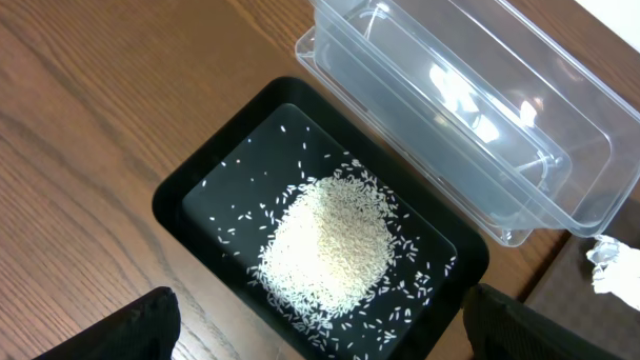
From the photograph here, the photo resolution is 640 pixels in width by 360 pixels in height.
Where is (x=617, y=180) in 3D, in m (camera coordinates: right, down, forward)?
(0.252, 0.000, 0.287)

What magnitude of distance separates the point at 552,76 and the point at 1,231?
21.15 inches

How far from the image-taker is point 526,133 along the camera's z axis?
387 mm

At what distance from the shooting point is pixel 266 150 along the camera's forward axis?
355mm

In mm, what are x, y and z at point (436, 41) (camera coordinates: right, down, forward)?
(136, -162, 401)

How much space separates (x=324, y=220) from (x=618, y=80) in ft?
1.414

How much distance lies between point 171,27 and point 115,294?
28.4cm

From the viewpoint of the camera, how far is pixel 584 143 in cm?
34.5

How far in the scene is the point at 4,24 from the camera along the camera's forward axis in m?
0.357

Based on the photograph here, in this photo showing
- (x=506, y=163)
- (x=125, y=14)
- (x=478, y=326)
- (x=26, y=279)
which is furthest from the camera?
(x=125, y=14)

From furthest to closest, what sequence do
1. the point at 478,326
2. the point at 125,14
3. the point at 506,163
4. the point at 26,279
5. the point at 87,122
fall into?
the point at 125,14, the point at 87,122, the point at 26,279, the point at 506,163, the point at 478,326

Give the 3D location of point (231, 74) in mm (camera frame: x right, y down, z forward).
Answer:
(-98, -116, 374)

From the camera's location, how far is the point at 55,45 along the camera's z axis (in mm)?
358

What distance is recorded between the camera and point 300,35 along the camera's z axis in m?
0.397

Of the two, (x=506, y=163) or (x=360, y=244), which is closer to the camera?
(x=506, y=163)

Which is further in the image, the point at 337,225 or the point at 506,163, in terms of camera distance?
the point at 337,225

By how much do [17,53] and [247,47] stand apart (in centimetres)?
23.5

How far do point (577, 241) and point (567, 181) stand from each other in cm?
7.5

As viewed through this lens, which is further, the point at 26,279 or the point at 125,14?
the point at 125,14

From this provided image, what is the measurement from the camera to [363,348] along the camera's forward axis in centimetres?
32.1

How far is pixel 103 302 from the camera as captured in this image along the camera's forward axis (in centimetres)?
30.6

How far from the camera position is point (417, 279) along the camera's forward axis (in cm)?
34.2

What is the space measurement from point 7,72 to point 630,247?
26.43 inches
